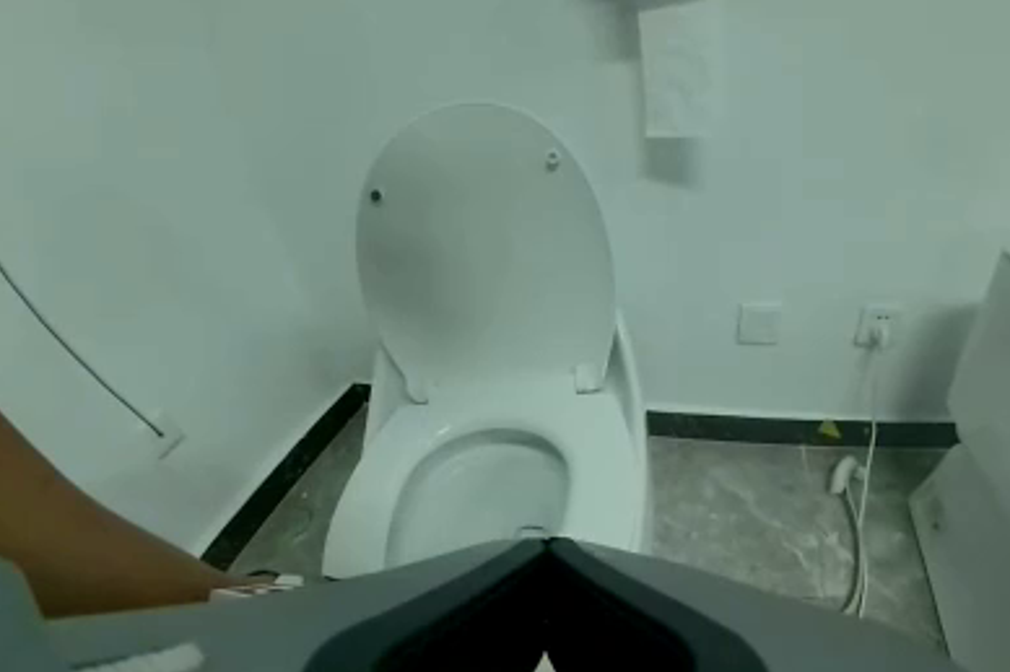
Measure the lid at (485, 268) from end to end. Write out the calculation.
True span ≈ 38.1 cm
Edge pixels: (478, 104), (491, 376)
Apparent span = √((491 - 478)² + (376 - 104)²) = 272 px
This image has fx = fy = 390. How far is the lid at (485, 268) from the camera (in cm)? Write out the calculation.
Distance = focal length × true span / apparent span = 390 × 38.1 / 272 = 54.6 cm
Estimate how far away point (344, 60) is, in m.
0.640
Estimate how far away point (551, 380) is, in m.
0.579
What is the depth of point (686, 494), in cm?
85.3
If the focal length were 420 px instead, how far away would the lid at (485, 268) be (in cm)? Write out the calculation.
Distance = focal length × true span / apparent span = 420 × 38.1 / 272 = 58.8 cm
